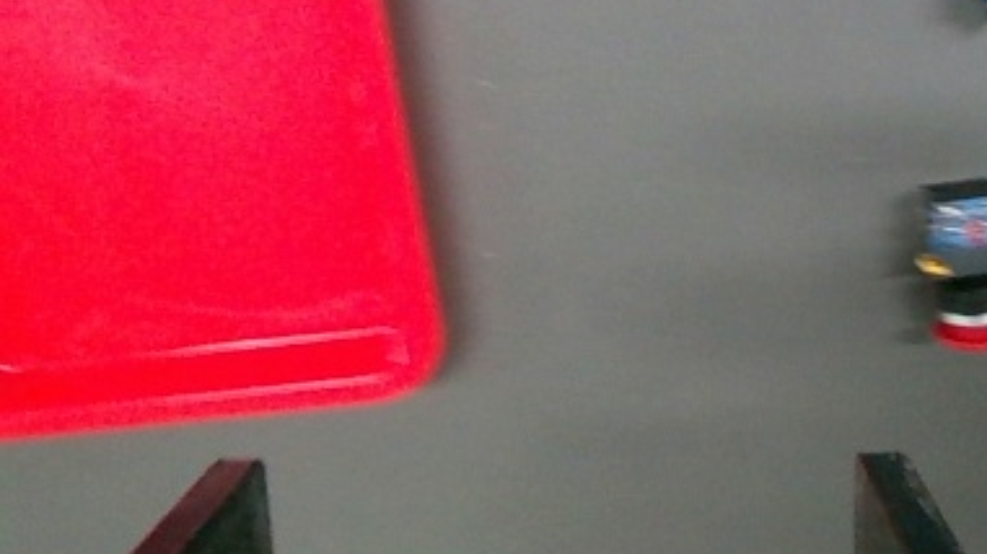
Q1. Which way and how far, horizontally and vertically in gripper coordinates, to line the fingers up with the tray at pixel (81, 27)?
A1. 24.5 centimetres left, 9.0 centimetres up

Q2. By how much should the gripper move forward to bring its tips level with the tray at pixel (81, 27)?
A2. 30.9 centimetres

